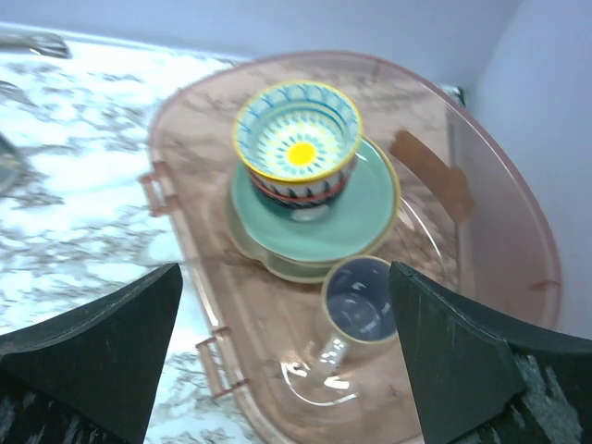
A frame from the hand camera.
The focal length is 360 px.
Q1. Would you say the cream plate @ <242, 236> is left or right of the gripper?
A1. left

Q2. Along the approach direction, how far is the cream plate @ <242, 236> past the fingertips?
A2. 7.8 in

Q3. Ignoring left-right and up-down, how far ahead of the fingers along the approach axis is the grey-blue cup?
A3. 5.2 in

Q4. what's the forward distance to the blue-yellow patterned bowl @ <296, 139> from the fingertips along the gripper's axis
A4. 9.6 in

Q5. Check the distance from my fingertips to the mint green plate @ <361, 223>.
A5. 11.5 in

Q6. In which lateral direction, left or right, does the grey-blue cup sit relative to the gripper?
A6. right

